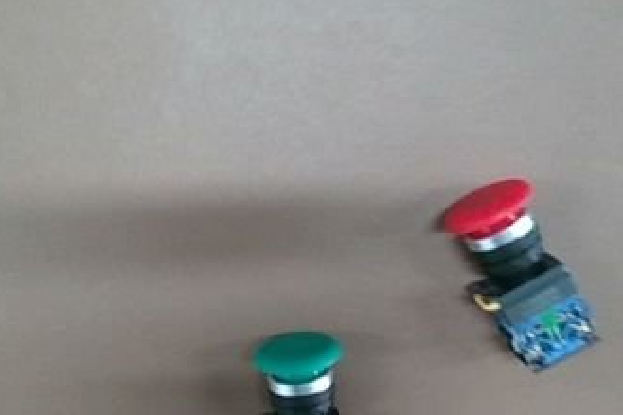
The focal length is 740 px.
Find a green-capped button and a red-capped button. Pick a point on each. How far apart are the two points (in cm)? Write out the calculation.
Green-capped button: at (296, 359), depth ~ 32.1 cm
Red-capped button: at (489, 209), depth ~ 30.3 cm
Gap in the image plane ~ 10.2 cm
Depth gap = 32.1 - 30.3 = 1.8 cm
Straight-line distance = sqrt(gap in the image plane**2 + depth gap**2) = sqrt(10.2**2 + 1.8**2) = 10.4 cm
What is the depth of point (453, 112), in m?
0.32
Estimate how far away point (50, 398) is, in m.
0.34
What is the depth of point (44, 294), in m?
0.33
